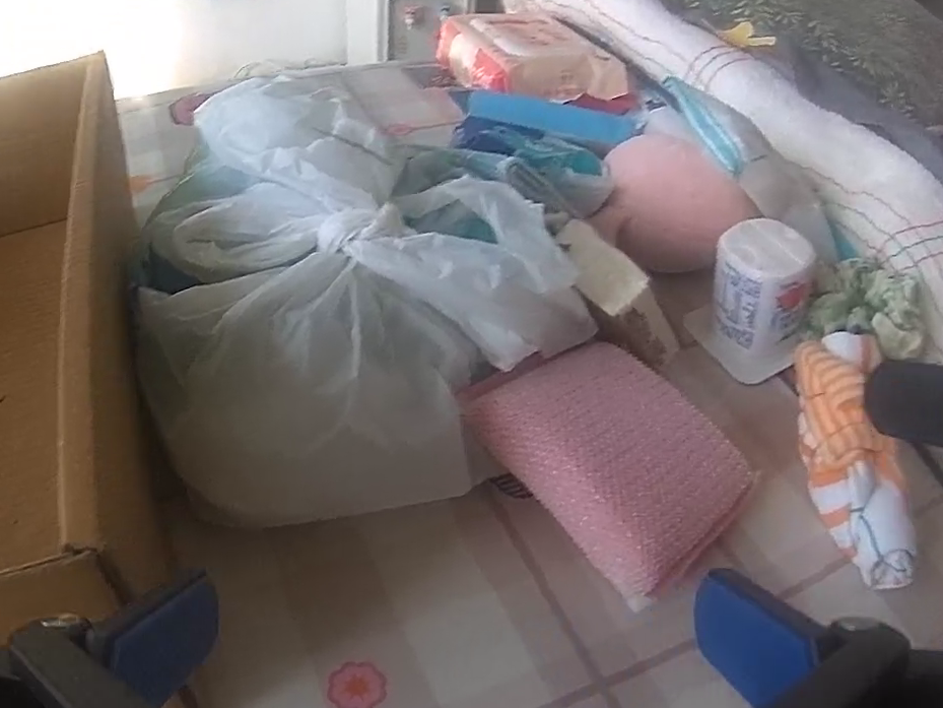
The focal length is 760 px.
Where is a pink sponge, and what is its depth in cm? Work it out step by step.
Location: (608, 458)
Edge pixels: (535, 366), (706, 550)
Apparent size = √((706 - 535)² + (550 - 366)²) = 251 px
True size ≈ 9.9 cm
Depth = focal length · true size / apparent size = 760 · 9.9 / 251 = 30.0 cm
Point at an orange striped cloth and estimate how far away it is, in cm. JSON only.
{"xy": [852, 479], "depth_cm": 28.5}
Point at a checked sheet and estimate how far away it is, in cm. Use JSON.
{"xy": [451, 683], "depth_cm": 25.5}
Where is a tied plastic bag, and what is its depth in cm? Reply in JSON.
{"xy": [309, 326], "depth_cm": 26.9}
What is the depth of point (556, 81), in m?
0.53
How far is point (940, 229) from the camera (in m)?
0.38
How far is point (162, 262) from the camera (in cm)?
30.3
